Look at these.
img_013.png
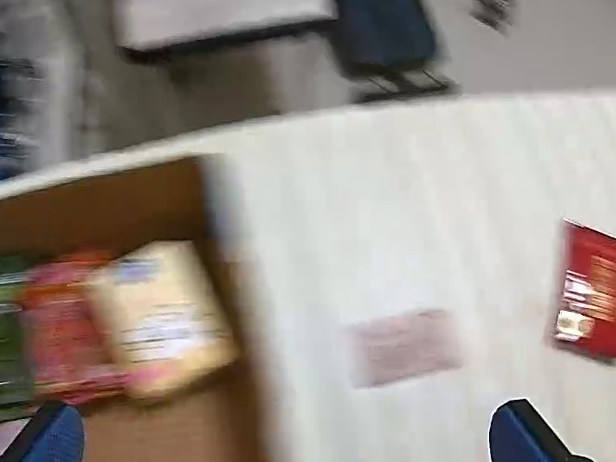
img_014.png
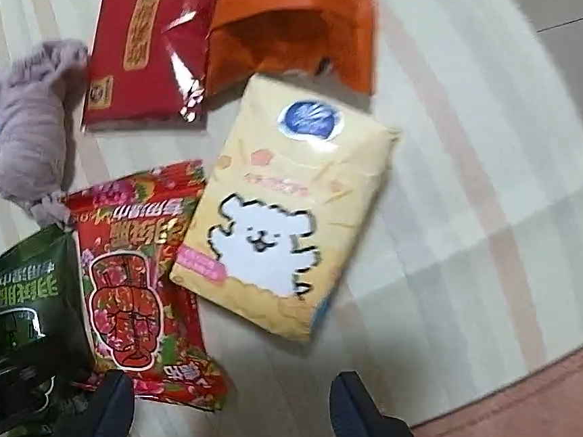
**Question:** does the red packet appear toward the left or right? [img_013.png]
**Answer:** Right

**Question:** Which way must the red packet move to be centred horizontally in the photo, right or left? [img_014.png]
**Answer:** Right

